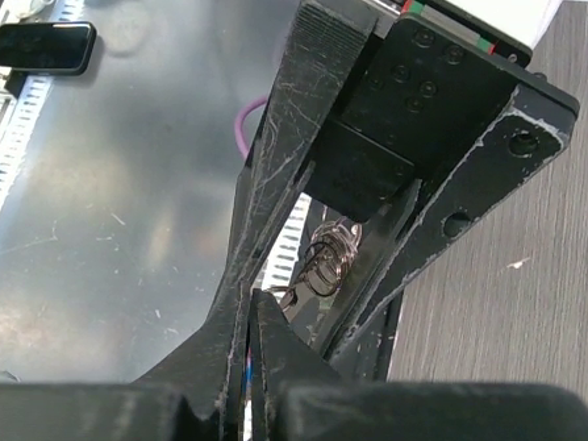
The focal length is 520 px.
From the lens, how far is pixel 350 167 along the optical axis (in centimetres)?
20.3

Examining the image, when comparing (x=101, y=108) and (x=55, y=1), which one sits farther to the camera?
(x=55, y=1)

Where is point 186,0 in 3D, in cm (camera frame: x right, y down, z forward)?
(-14.0, -28.4, 66.5)

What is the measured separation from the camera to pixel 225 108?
0.605 metres

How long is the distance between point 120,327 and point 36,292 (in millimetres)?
112

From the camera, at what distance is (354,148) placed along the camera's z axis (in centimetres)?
19.5

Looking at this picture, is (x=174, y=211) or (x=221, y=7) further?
(x=221, y=7)

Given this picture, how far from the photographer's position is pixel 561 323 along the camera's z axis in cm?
49.1

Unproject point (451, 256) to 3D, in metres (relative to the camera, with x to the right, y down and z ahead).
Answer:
(0.156, 0.036, 0.522)

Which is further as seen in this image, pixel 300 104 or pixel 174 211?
pixel 174 211

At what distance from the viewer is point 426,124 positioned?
174 millimetres

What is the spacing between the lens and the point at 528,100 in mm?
148

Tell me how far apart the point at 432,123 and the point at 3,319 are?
1.798 feet

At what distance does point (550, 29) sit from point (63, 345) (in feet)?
2.086

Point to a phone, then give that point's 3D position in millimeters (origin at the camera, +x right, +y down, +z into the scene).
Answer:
[40, 45], at (-330, -227, 650)

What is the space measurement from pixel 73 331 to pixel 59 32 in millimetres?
387

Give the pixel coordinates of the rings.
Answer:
[324, 261]

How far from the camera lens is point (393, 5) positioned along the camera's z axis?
157 mm

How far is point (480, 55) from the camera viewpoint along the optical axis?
0.493ft
